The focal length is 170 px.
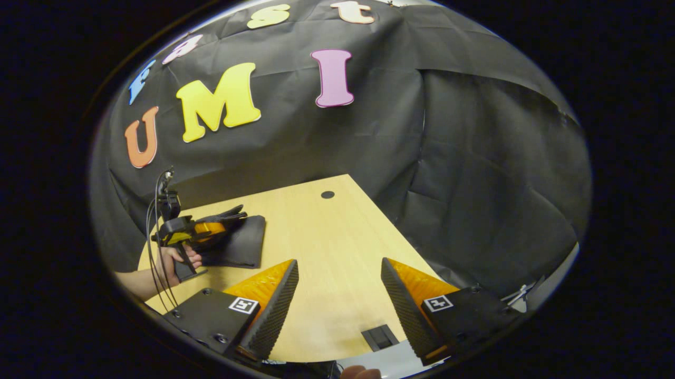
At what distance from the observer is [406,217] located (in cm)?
104.8

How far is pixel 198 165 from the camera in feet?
1.71

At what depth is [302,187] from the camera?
74.2cm

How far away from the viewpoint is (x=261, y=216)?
0.55 m

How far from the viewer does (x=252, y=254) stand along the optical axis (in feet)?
1.33

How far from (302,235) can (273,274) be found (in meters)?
0.38

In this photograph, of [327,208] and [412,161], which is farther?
[412,161]

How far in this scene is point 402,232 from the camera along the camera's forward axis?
3.657ft

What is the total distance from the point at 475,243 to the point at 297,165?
1094mm

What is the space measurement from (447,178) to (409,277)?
852mm

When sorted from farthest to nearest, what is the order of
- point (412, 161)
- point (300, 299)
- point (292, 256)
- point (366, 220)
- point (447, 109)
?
point (412, 161), point (447, 109), point (366, 220), point (292, 256), point (300, 299)

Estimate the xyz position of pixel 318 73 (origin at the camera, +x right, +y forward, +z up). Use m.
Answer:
(-0.079, 0.499, 0.529)

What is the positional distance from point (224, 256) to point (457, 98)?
1.16 meters

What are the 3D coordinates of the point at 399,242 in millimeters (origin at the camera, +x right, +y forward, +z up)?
(171, 434, -156)

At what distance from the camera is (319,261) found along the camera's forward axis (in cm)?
40.1

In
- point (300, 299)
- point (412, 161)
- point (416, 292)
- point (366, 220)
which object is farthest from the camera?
point (412, 161)

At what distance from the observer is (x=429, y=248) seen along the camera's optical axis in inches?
39.79

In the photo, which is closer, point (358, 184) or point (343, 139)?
point (343, 139)

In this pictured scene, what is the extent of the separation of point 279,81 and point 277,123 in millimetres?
195

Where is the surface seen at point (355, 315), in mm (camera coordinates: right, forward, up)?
(36, 268, -289)

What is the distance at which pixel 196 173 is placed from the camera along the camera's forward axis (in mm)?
537

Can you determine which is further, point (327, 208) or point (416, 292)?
point (327, 208)

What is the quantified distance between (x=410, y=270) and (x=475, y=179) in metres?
0.81
